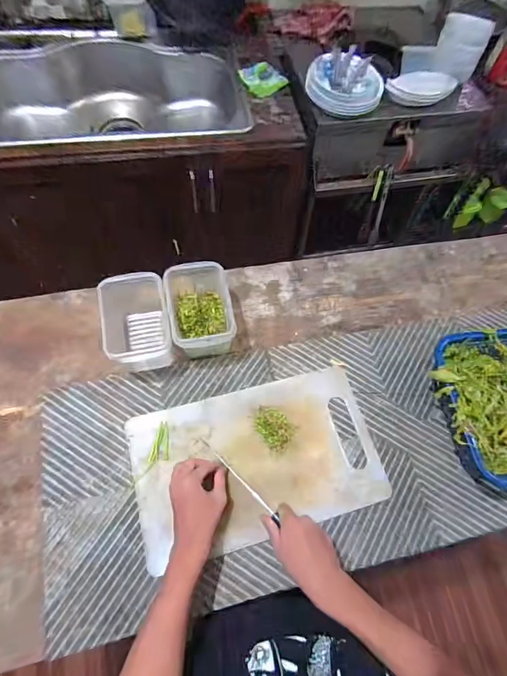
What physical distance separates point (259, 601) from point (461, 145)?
1488 millimetres

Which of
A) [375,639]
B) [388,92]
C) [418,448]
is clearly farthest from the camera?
[388,92]

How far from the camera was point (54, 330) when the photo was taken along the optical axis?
0.723 m

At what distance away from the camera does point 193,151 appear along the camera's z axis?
1.177 metres

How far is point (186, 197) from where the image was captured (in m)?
1.240

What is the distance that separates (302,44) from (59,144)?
84.0 centimetres

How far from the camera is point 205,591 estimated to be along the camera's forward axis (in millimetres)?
512

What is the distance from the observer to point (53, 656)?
47.6cm

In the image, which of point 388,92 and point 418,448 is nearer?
point 418,448

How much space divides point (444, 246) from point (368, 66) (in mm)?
670

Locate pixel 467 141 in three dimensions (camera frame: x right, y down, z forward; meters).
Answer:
(0.736, -0.662, 1.296)

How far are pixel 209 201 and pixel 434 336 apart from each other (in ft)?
2.783

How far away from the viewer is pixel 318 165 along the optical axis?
126.6cm

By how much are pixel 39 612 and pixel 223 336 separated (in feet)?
1.574

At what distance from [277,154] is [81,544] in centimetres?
115.6

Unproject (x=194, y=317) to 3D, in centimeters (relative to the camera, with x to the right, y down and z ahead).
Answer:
(-10.5, -3.3, 68.3)

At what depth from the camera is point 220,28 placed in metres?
1.352

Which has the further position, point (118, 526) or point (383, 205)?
point (383, 205)

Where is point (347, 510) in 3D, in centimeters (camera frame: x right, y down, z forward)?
(15.3, 28.1, 56.5)

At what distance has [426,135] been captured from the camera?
1243 millimetres

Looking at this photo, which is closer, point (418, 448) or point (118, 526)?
point (118, 526)

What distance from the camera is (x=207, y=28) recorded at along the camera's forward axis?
4.416ft

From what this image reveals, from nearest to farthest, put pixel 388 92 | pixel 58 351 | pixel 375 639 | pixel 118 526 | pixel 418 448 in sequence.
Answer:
1. pixel 375 639
2. pixel 118 526
3. pixel 418 448
4. pixel 58 351
5. pixel 388 92
